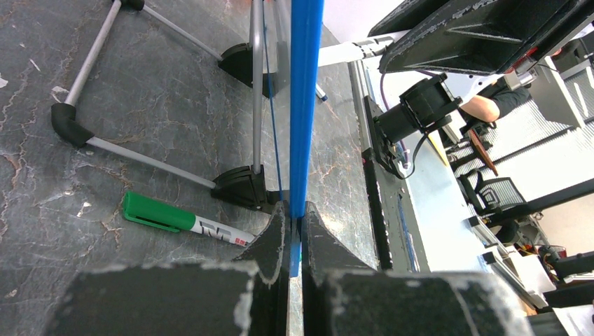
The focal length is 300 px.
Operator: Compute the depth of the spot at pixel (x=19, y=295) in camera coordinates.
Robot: Looking through the camera, the spot at pixel (x=19, y=295) is about 12.3 cm away.
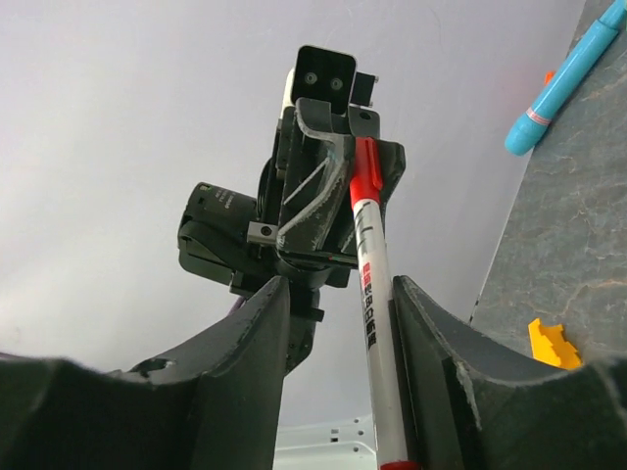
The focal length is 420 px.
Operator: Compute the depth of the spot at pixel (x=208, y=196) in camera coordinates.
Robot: Looking through the camera, the spot at pixel (x=208, y=196) is about 31.9 cm away.
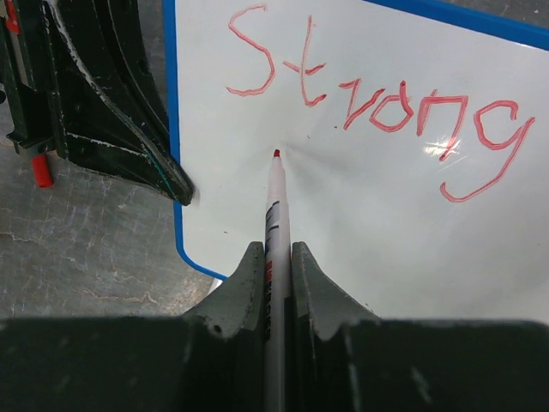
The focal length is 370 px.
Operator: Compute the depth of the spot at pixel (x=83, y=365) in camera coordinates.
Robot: Looking through the camera, the spot at pixel (x=83, y=365) is about 3.2 cm away.
